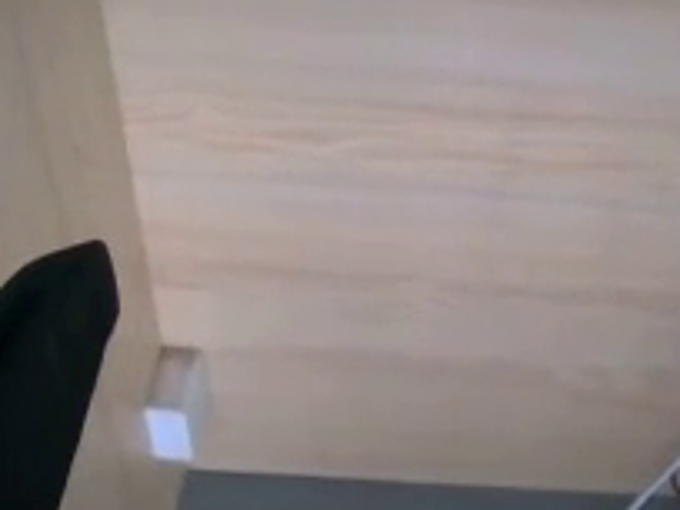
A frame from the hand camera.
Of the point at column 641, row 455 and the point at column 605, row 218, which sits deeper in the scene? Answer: point at column 641, row 455
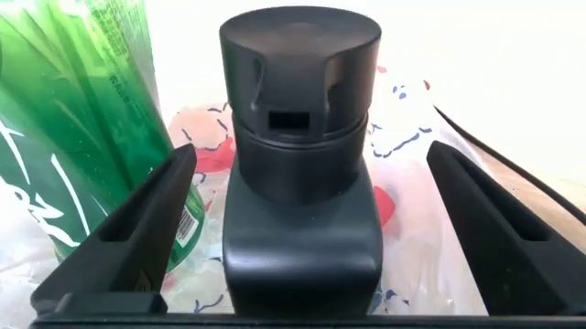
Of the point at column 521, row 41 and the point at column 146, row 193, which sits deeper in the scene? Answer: point at column 521, row 41
